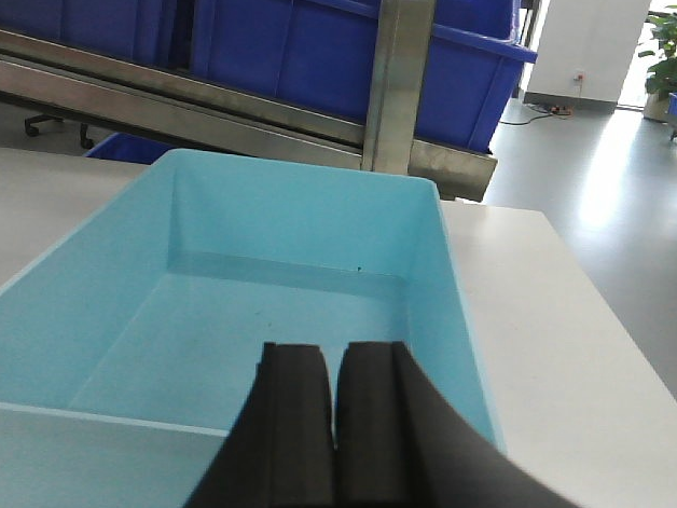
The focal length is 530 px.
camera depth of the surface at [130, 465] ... 23.0 cm
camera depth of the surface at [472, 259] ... 59.9 cm
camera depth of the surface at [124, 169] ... 70.9 cm
